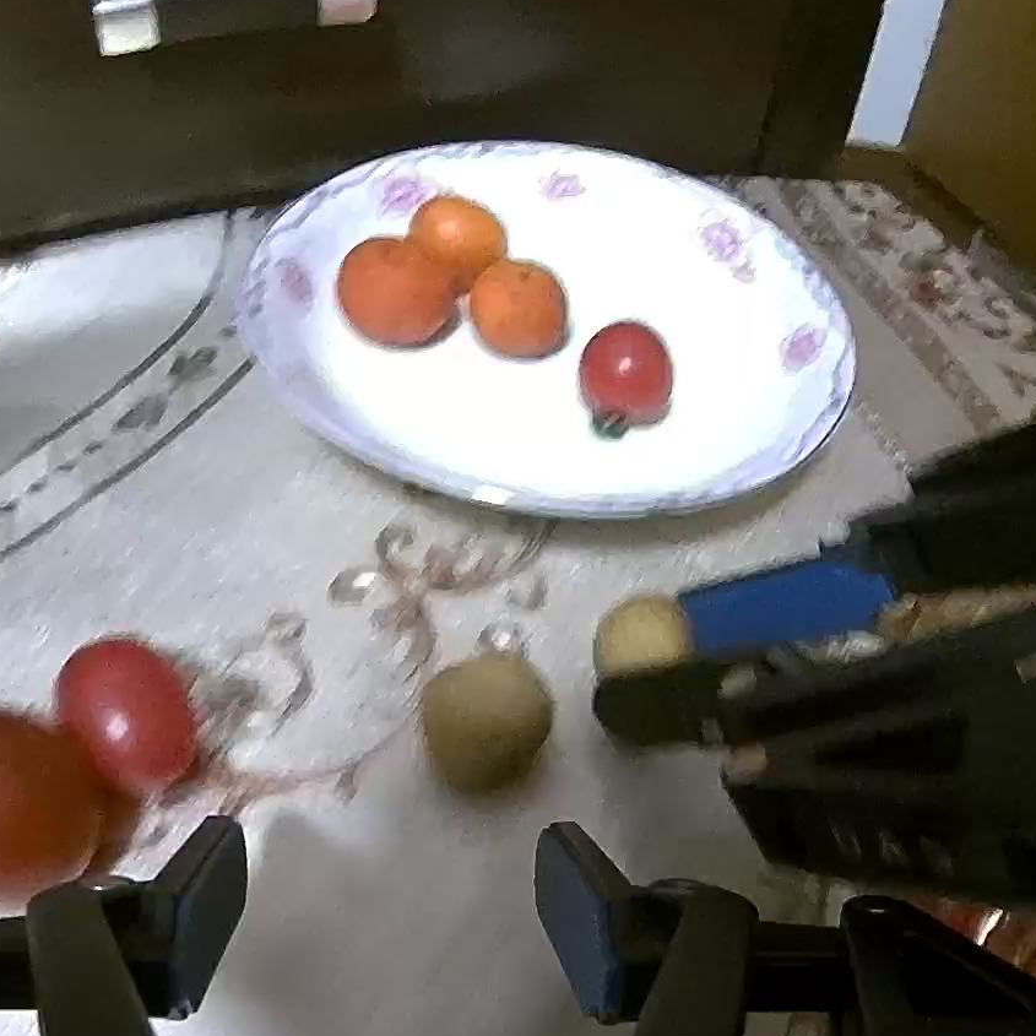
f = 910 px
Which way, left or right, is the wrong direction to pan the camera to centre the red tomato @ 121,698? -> Right.
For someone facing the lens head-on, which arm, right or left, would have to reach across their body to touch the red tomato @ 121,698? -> Left.
